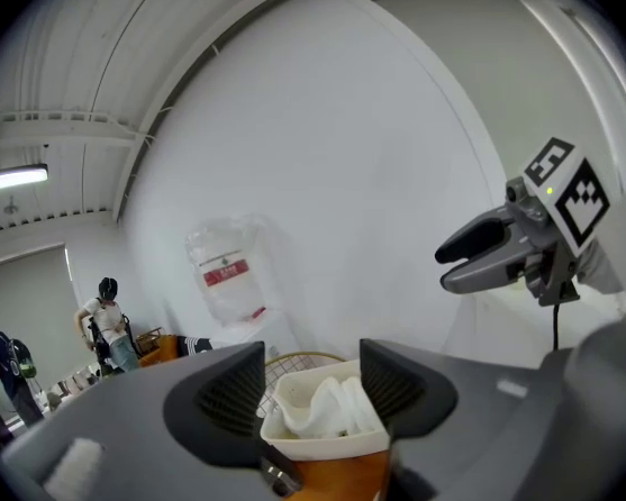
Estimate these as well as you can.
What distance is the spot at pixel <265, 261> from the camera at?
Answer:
0.786 metres.
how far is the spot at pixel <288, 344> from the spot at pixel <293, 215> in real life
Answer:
Looks like 0.589 metres.
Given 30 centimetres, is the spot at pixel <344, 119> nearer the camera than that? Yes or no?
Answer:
no
